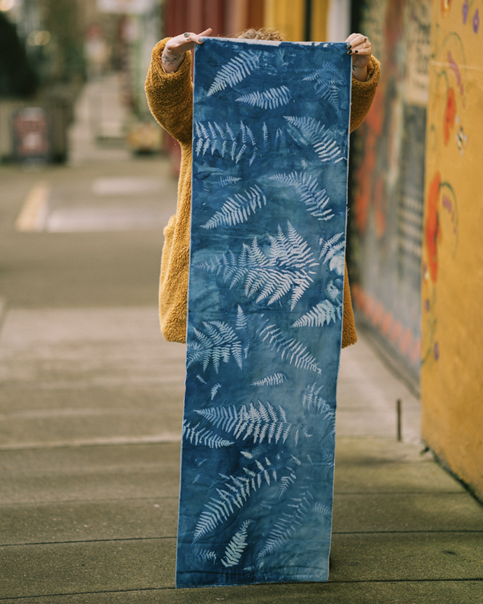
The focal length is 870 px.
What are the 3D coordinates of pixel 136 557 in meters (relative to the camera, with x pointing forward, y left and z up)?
(3.31, 0.40, -0.97)

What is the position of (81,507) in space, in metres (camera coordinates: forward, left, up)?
(3.75, 0.69, -0.88)

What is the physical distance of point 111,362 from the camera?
5945mm

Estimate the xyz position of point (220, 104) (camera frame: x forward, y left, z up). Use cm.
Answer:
(282, 7, 64)

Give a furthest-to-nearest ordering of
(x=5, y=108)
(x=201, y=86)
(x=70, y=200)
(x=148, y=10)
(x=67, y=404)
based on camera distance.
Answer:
(x=148, y=10) > (x=5, y=108) > (x=70, y=200) > (x=67, y=404) > (x=201, y=86)

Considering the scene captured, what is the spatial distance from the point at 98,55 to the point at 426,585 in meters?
45.4

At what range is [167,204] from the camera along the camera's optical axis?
12969 mm

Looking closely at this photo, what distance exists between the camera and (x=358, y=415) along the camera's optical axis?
4.98 meters

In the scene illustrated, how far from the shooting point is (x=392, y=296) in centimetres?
604

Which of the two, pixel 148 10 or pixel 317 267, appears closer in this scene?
pixel 317 267

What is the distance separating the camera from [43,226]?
10930 mm

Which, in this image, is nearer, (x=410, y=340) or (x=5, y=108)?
(x=410, y=340)

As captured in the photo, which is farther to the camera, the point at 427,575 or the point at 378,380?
the point at 378,380

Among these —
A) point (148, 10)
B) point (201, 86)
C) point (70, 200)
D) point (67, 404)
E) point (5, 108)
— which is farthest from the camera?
point (148, 10)

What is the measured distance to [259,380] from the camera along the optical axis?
2949 mm

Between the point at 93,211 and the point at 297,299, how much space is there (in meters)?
9.59

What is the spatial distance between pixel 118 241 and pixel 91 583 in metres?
7.24

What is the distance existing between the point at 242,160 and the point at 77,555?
163 cm

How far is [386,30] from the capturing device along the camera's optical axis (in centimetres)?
601

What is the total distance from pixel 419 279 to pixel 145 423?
192cm

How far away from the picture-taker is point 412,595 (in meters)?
3.04

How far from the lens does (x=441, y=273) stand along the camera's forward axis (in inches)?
162

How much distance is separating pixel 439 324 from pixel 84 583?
2048 millimetres
